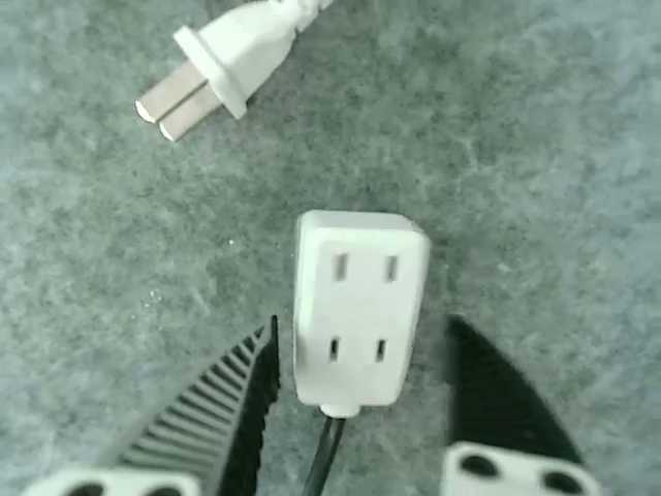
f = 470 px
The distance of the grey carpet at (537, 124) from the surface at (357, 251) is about 5.5 cm.
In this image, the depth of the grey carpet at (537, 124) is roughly 11.5 cm.
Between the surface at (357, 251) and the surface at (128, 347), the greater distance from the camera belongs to the surface at (128, 347).
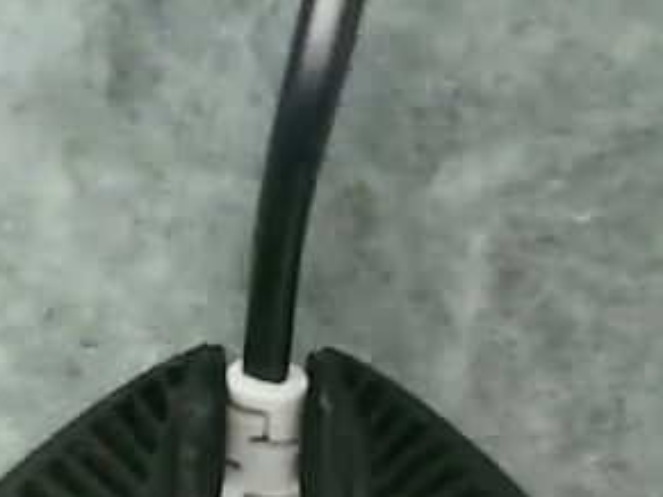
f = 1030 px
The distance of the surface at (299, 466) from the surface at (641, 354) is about 4.9 cm.
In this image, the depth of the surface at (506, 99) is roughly 12.8 cm.
